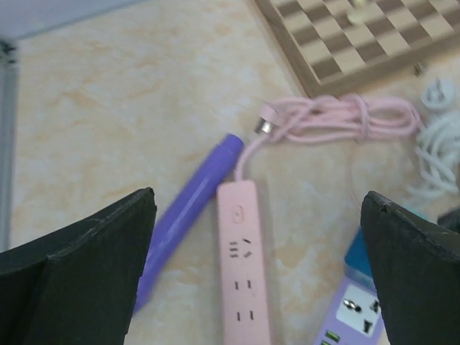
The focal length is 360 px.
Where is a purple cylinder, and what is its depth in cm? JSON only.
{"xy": [191, 199], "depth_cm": 38.9}
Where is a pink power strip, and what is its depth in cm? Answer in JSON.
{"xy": [243, 269], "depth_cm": 35.2}
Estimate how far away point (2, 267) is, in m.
0.07
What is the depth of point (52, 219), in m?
0.44
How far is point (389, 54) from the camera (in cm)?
44.4
